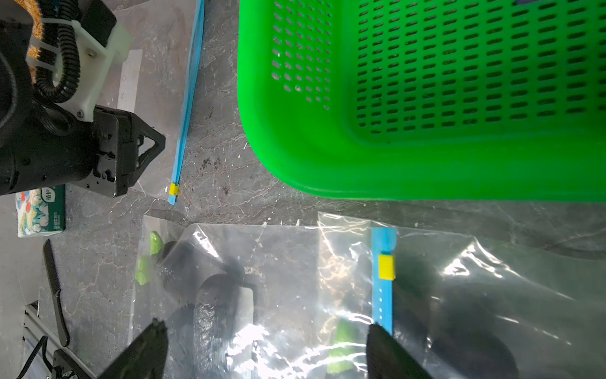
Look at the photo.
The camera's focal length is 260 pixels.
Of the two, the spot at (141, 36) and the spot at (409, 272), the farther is the spot at (141, 36).
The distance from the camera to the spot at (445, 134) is 19 cm.
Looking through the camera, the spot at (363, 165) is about 13 cm away.
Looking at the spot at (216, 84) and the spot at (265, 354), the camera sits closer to the spot at (265, 354).
